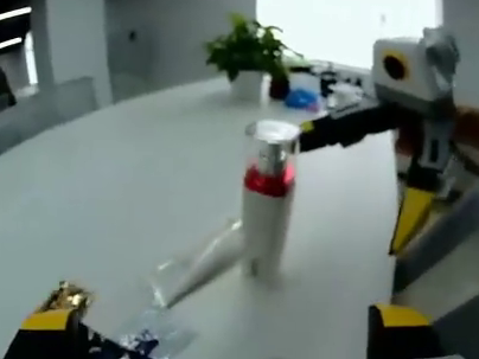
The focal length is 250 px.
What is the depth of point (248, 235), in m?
0.226
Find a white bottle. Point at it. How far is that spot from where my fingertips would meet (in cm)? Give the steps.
Where the fingertips would meet: at (211, 300), depth ≈ 12.4 cm
White bottle: at (269, 174), depth ≈ 18.8 cm
Ahead = object depth − fingertip depth = 18.8 − 12.4 = 6.4 cm
Right of the fingertips ≈ 4.3 cm
Down from the fingertips ≈ -7.2 cm
Total distance = √(ahead² + right² + down²) = √(6.4² + 4.3² + (-7.2)²) = 10.5 cm
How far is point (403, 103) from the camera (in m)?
0.164
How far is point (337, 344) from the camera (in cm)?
19.3
